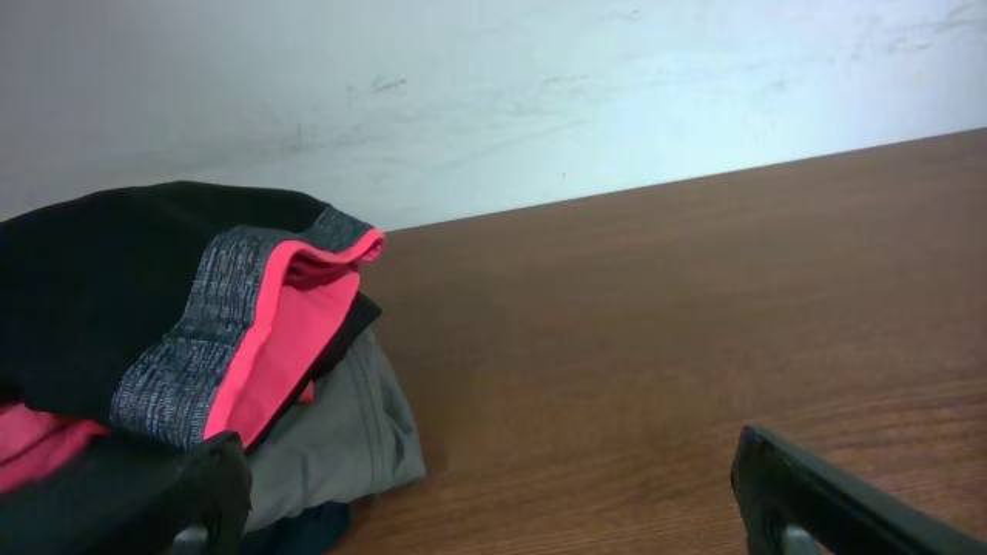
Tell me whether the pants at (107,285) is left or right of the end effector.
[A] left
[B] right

[A] left

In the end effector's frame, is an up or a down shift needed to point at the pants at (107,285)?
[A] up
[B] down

[B] down

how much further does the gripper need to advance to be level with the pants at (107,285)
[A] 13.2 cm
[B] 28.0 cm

[A] 13.2 cm

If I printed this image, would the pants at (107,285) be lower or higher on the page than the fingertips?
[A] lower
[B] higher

[B] higher

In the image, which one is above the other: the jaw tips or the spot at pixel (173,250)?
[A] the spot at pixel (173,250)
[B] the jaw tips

[A] the spot at pixel (173,250)

